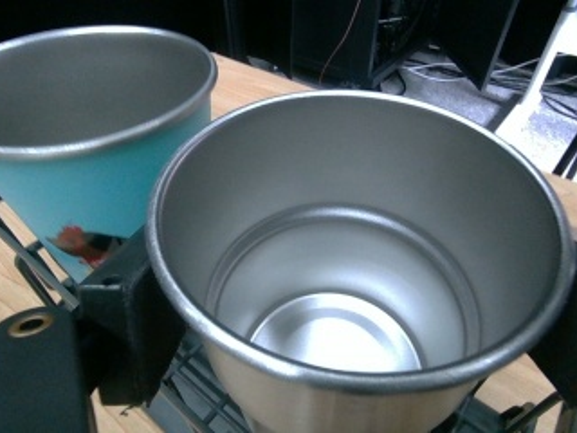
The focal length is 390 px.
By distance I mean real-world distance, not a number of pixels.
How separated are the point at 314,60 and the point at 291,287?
1.512 m

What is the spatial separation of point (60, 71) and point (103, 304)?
0.130m

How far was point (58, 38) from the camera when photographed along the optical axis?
0.151m

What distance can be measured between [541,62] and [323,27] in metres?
0.837

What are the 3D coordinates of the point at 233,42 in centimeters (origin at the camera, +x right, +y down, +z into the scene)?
(-19.7, -62.7, 141.6)

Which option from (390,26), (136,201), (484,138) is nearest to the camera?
(484,138)

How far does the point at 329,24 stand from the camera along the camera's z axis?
1.367m

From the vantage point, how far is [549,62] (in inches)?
55.91

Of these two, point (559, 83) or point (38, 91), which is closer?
point (38, 91)

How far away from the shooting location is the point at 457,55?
1.627 m

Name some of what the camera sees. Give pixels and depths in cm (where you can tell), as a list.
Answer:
- plain metal cup [363, 271]: 12.3 cm
- teal cup [76, 136]

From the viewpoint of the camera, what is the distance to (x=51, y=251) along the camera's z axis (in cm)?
14.4

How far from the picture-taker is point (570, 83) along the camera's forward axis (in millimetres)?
1650

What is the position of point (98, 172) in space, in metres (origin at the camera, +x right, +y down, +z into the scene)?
(-0.051, -0.012, 0.108)

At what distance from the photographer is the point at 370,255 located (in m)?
0.120

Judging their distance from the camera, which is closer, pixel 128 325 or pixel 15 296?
pixel 128 325

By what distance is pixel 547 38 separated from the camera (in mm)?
1621

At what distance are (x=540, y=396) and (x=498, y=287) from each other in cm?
16.9
